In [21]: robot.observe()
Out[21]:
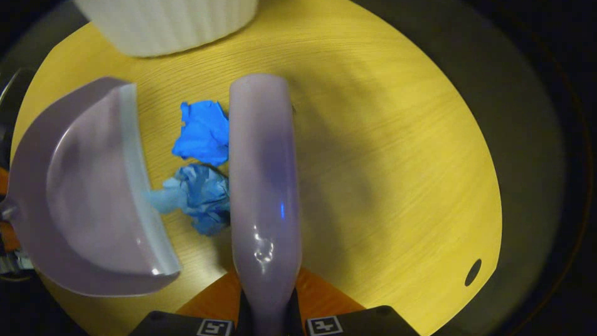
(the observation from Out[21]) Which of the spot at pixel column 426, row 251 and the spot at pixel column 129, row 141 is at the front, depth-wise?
spot at pixel column 129, row 141
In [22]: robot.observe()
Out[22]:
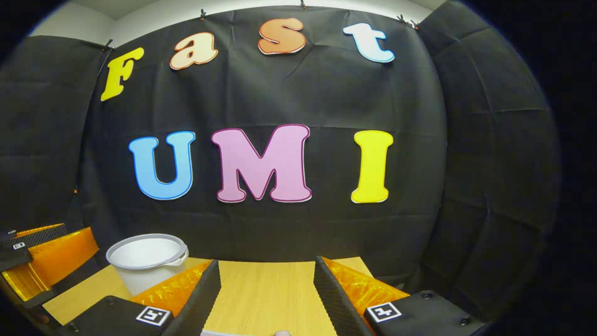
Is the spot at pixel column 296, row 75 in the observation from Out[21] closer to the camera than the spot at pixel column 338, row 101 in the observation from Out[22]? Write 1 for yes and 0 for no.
1
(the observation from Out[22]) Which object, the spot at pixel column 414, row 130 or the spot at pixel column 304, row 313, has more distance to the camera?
spot at pixel column 414, row 130
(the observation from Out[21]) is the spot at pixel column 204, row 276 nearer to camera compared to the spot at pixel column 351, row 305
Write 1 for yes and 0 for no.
0
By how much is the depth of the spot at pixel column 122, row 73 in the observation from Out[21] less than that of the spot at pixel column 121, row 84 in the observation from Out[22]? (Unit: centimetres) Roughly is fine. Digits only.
31
